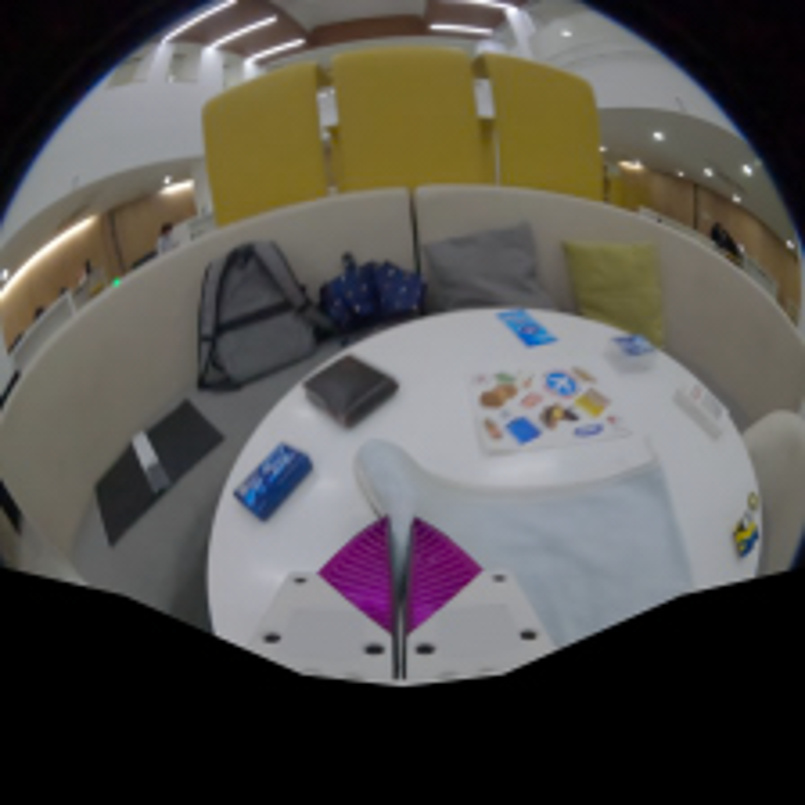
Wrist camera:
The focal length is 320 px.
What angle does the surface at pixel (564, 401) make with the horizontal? approx. 0 deg
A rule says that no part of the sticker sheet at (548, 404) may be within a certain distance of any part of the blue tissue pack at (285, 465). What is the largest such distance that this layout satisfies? approx. 0.202 meters
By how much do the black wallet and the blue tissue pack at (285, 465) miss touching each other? approx. 0.068 meters
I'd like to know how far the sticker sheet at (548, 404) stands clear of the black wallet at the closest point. approx. 0.100 meters
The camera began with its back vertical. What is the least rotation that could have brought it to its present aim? approx. 42 deg
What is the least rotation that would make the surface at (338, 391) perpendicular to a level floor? approx. 87 deg
